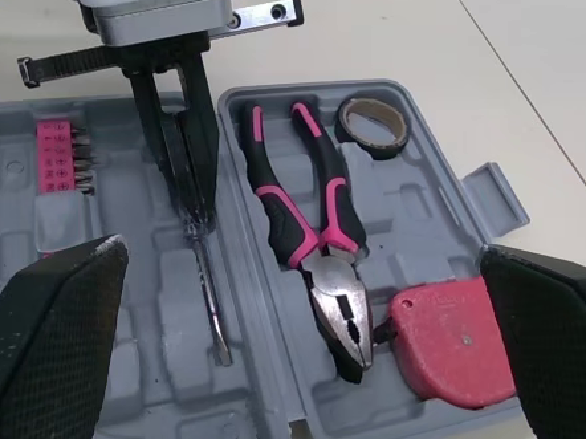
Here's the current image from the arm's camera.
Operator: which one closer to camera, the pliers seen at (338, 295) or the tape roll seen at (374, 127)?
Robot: The pliers
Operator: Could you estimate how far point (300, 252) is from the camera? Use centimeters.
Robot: ~24.3 centimeters
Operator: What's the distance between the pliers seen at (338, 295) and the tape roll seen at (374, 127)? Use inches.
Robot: ~4.7 inches
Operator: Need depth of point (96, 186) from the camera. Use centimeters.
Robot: ~25.2 centimeters
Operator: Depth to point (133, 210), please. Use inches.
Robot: ~9.8 inches
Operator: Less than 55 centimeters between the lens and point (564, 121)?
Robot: Yes
